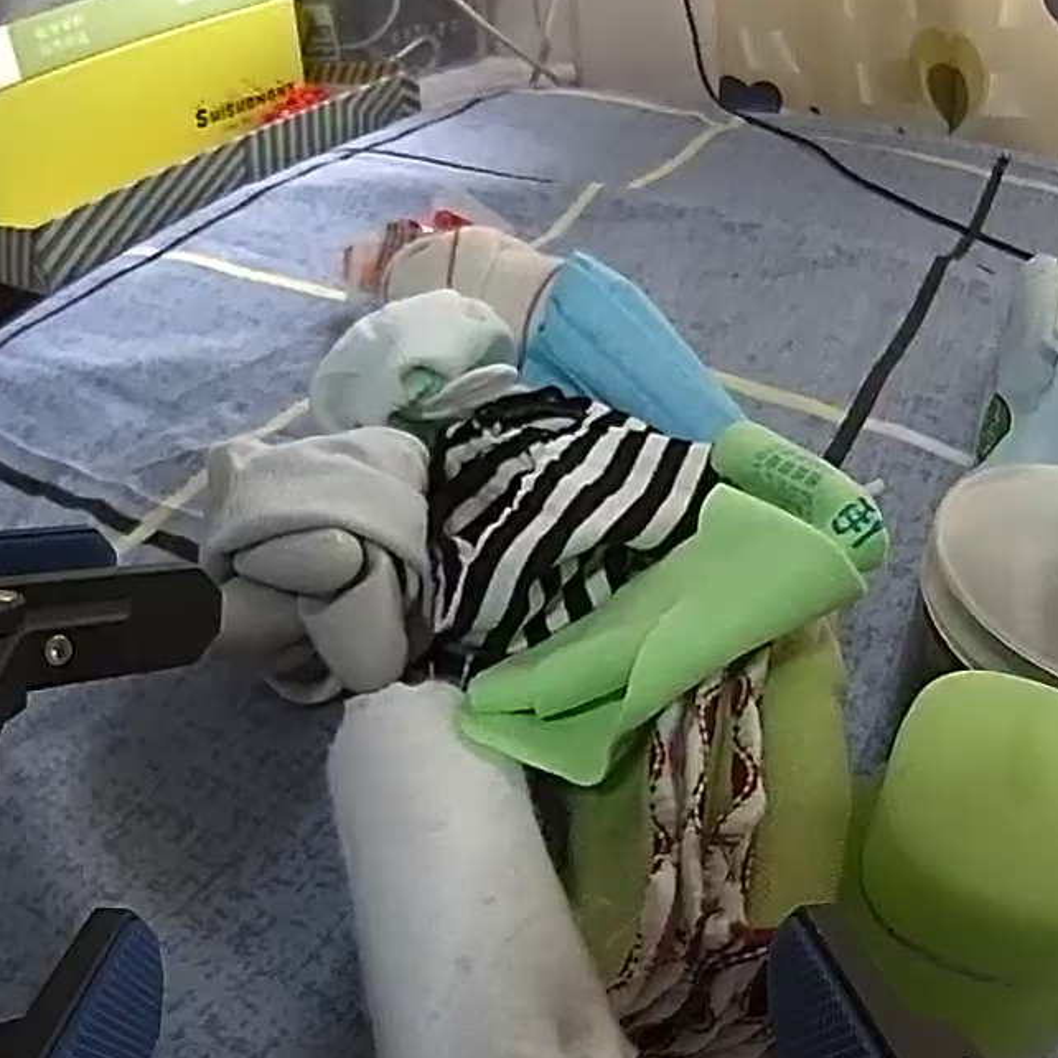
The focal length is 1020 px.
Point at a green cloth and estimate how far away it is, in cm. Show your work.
Pixel: (750, 571)
Opposite edges: (514, 758), (808, 524)
Size in the image = sqrt((808 - 514)^2 + (758 - 524)^2) = 376 px
Actual size: about 6.8 cm
Depth = focal length * actual size / size in the image = 1020 * 6.8 / 376 = 18.4 cm
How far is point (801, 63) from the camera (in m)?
0.57
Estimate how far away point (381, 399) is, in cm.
27.6
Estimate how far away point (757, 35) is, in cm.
57.4
